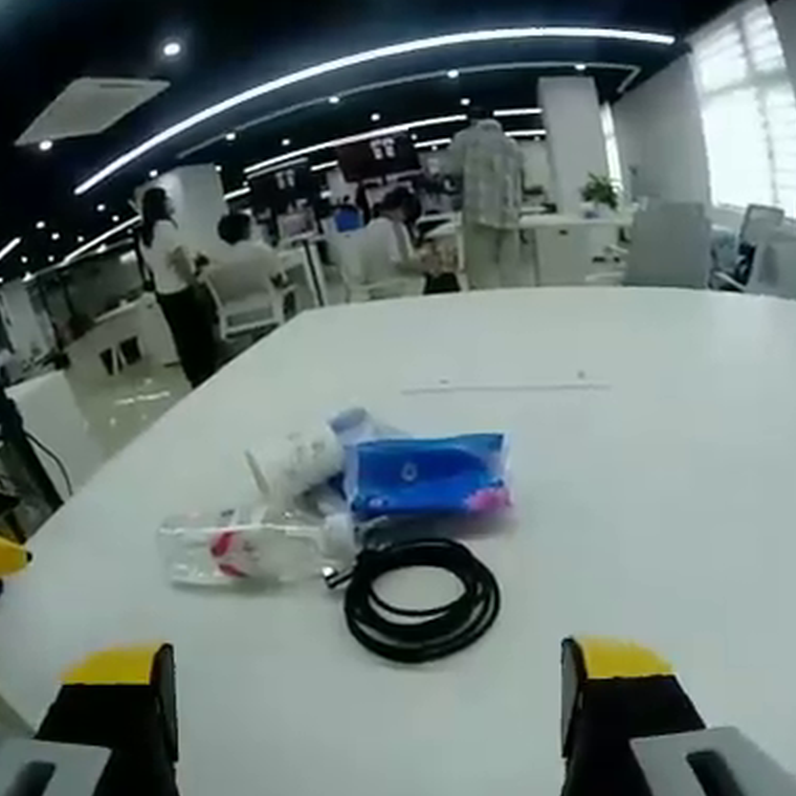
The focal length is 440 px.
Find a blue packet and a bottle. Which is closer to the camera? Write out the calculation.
Blue packet: at (449, 476), depth ≈ 37.5 cm
Bottle: at (258, 541), depth ≈ 33.4 cm
Compare the depths: 33.4 < 37.5
Closer to the camera: bottle
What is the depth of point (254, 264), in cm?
273.7
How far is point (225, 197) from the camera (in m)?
5.153
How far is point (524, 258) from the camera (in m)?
2.713
